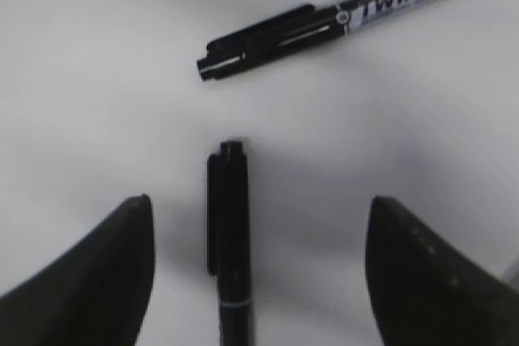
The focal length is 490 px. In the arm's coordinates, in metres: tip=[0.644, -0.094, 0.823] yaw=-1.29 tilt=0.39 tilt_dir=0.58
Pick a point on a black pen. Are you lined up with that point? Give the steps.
Black pen: pixel (229, 205)
Going straight down, the gripper lands at: (271, 193)
Error right in the picture ≈ -0.014 m
Error up in the picture ≈ -0.002 m
Picture right, in the arm's axes = (cos(yaw), sin(yaw)) = (cos(-1.29), sin(-1.29)) = (0.277, -0.961)
Picture up, in the arm's axes = (-sin(yaw), cos(yaw)) = (0.961, 0.277)
Move = error right × picture right + error up × picture up = -0.014 × (0.277, -0.961) + (-0.002) × (0.961, 0.277) = (-0.006, 0.013) m
Target = tip + move = (0.644, -0.094) + (-0.006, 0.013) = (0.638, -0.081) m
Length of the move = √((-0.006)² + 0.013²) = 0.014 m
Lined up (within 0.02 m)? 0.014 < 0.02, so yes
